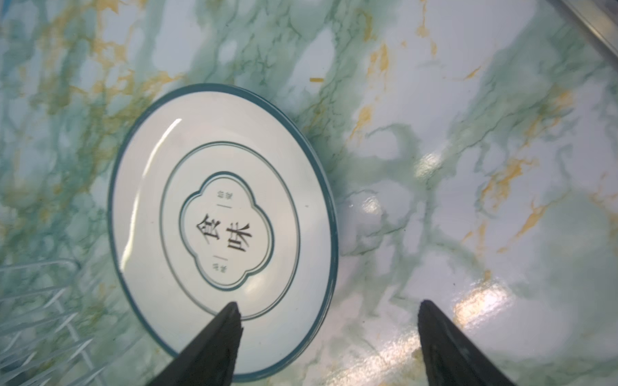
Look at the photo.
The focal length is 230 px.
What's farther from the viewpoint: point (69, 56) or point (520, 105)? point (69, 56)
Camera-to-point (489, 21) range? [centimetres] Digits only. 10.7
How far is point (152, 211) away from point (489, 21)? [centimetres] Digits only. 24.0
